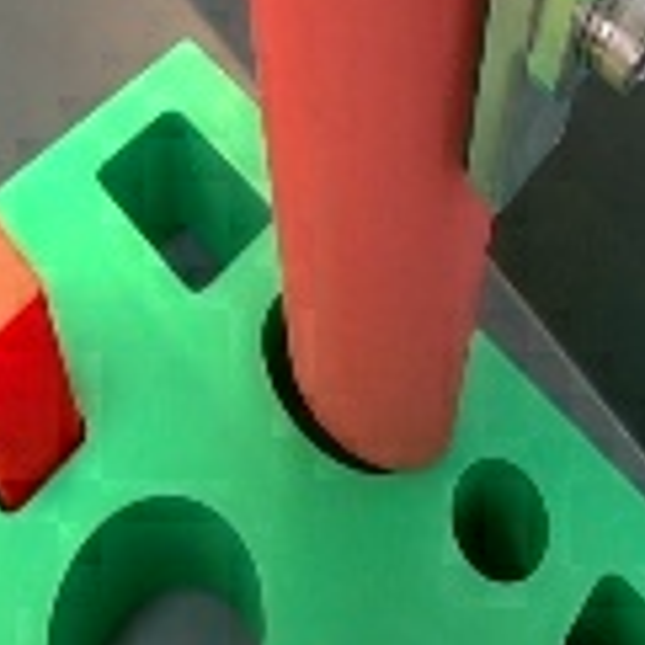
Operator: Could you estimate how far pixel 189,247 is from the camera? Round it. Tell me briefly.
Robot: Maybe 32 cm.
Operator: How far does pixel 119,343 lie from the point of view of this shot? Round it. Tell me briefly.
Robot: About 25 cm from the camera.
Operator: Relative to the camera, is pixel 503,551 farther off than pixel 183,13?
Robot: nope
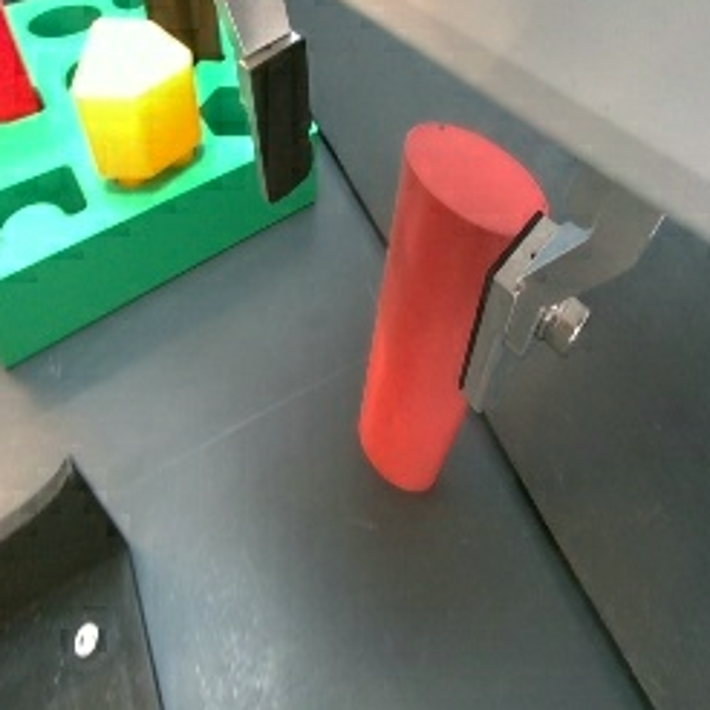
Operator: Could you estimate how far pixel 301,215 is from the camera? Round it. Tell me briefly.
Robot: Maybe 35 cm.
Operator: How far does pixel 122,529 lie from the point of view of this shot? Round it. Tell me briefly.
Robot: About 24 cm from the camera.
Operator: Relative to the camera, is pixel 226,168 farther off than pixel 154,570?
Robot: yep
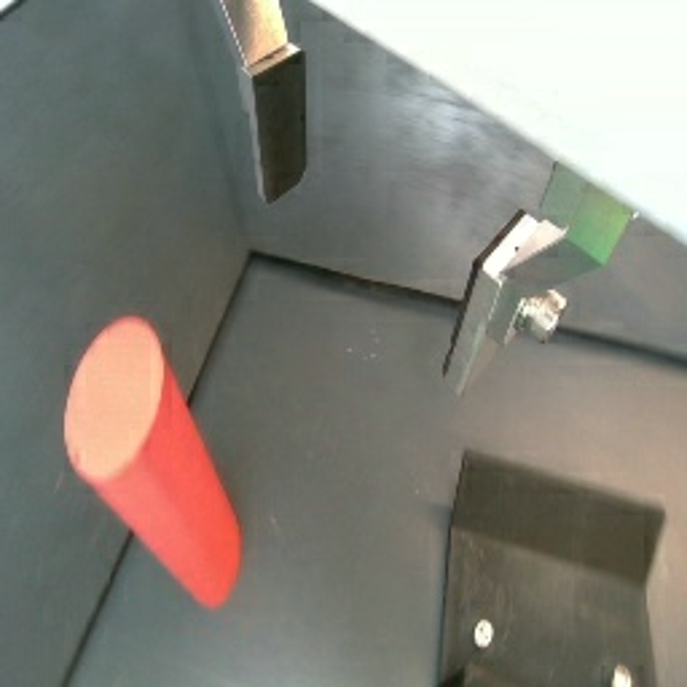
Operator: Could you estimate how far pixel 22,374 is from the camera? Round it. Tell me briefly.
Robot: Maybe 25 cm.
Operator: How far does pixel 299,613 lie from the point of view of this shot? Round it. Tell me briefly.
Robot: About 26 cm from the camera.
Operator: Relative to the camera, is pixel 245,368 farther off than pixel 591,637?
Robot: yep
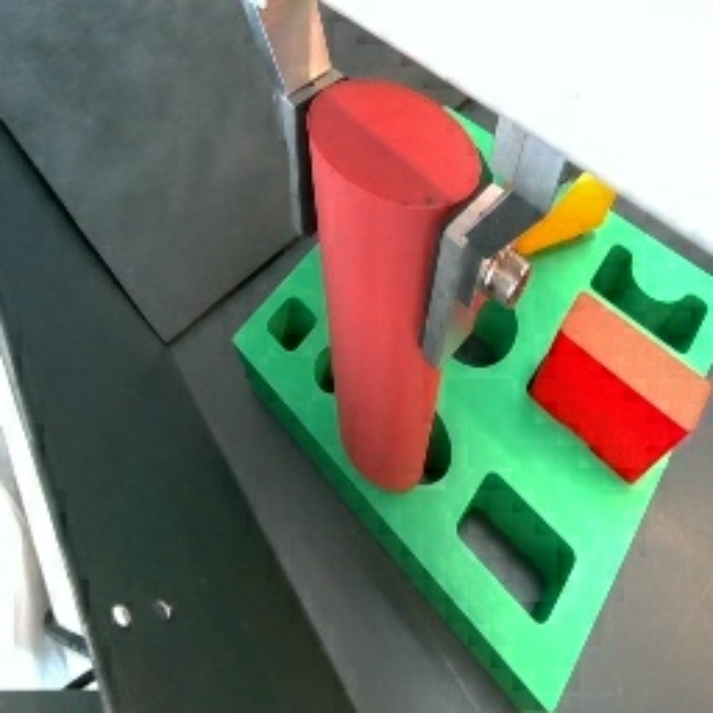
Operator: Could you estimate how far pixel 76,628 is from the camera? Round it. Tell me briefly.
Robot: Maybe 27 cm.
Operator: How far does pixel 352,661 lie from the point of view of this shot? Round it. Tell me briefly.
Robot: About 25 cm from the camera.
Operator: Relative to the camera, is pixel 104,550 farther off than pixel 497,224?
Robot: yep
